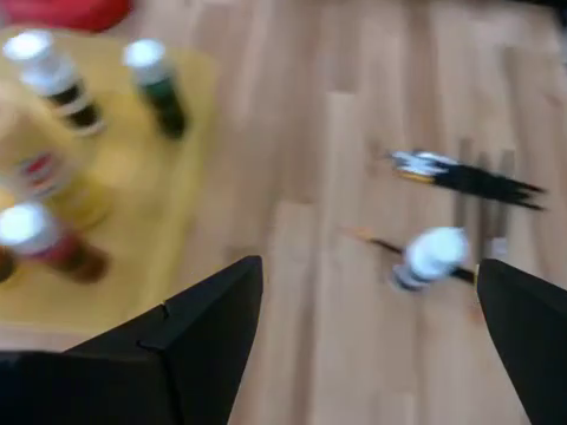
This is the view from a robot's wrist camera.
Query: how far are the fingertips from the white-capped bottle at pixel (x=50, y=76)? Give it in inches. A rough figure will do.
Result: 13
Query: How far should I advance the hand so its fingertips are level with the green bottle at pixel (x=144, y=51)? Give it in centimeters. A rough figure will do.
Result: 23
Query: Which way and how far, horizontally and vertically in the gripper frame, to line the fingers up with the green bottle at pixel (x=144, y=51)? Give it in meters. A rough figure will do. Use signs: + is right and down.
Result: -0.16, -0.08
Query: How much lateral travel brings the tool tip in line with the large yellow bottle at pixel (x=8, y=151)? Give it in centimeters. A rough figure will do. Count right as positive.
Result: -21
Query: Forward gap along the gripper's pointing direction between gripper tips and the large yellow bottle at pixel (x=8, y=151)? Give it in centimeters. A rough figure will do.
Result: 13
